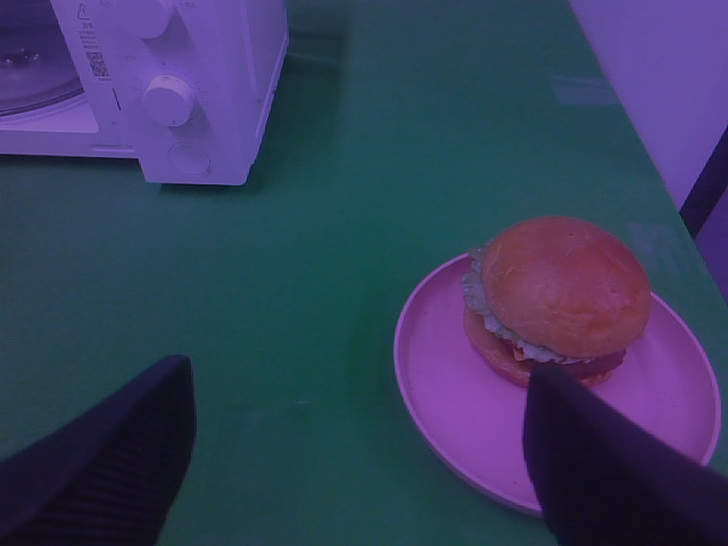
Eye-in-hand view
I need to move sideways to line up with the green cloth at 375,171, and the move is 2.0 centimetres to the right.
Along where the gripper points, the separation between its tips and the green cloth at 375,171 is 43.9 centimetres.
